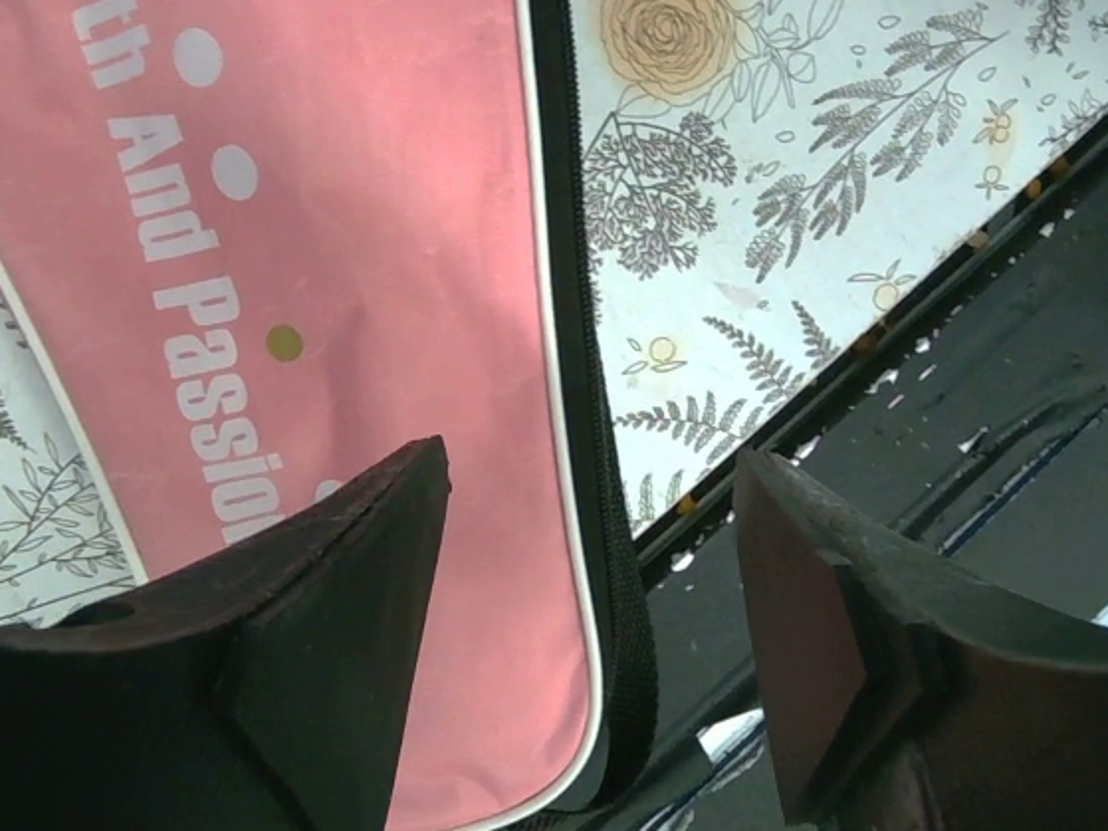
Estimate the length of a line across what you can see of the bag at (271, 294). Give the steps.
Physical size ≈ 12.9 cm
Opposite edges: (64, 406), (542, 149)
Apparent size = √((542 − 64)² + (406 − 149)²) = 543 px
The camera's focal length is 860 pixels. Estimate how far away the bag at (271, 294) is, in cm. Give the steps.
Depth = focal length × physical size / apparent size = 860 × 12.9 / 543 = 20.4 cm
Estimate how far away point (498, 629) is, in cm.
21.0
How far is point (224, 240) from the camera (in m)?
0.19
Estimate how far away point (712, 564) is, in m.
0.26
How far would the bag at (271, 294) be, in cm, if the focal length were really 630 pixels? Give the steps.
Depth = focal length × physical size / apparent size = 630 × 12.9 / 543 = 15.0 cm
